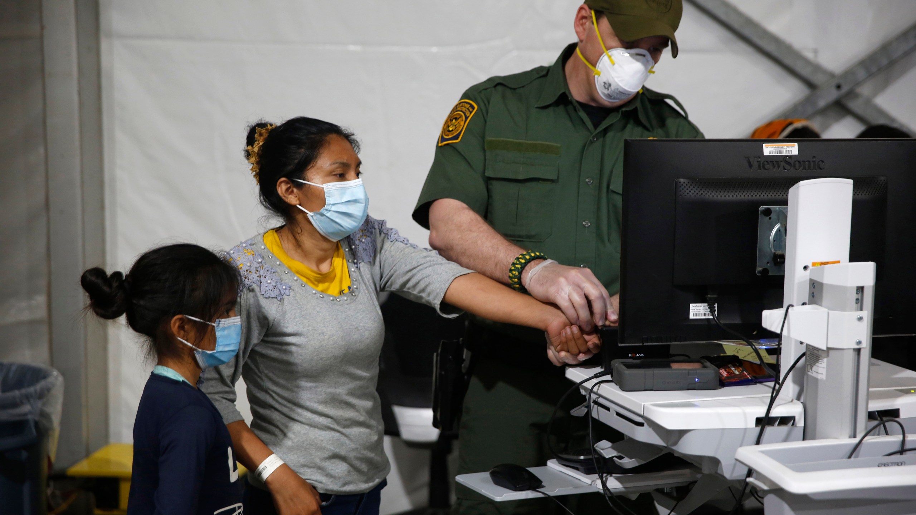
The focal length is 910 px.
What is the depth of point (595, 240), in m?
1.85
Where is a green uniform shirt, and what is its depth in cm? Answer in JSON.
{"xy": [545, 165], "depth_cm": 188.1}
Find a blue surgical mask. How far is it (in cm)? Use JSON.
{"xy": [340, 209], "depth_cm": 162.6}
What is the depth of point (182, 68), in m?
2.56
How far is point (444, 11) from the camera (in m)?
2.59
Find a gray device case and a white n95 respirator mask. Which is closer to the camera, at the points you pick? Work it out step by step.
Gray device case: at (663, 376), depth ≈ 140.2 cm
White n95 respirator mask: at (619, 70), depth ≈ 185.6 cm
Depths: 140.2 < 185.6
Closer: gray device case
